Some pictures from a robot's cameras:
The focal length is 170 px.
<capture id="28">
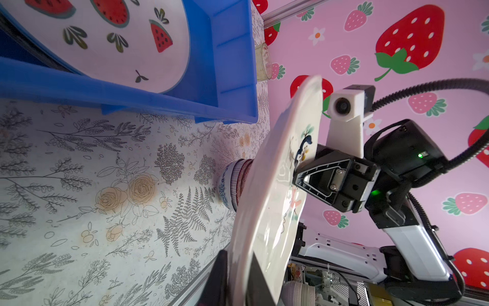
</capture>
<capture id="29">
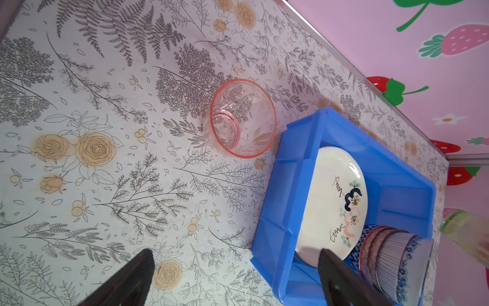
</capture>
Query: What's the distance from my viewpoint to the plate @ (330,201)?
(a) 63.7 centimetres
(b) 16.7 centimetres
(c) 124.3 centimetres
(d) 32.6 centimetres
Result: d
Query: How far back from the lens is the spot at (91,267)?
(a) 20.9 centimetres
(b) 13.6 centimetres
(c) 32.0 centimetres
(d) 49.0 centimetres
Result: a
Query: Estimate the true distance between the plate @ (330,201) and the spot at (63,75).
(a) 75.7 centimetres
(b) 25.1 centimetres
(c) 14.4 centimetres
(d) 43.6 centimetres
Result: d
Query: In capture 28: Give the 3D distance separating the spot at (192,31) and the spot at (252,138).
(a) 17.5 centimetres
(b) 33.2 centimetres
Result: b
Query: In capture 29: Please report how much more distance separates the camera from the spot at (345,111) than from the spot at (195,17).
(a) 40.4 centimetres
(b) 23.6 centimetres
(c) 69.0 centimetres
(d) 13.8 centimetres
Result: d
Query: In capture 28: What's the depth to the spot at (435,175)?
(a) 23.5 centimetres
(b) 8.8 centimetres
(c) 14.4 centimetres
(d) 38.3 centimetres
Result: a
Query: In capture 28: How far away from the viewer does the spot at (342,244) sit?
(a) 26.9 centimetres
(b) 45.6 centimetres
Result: b
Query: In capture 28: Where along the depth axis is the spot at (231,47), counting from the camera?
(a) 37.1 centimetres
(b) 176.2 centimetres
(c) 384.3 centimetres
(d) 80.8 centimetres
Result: a
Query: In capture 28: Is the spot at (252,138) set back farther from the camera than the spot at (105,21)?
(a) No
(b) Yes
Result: b
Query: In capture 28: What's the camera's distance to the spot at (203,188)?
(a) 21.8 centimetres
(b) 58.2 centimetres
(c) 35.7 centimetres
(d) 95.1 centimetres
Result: c
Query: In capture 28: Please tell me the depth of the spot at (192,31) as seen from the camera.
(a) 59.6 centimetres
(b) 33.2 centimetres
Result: b
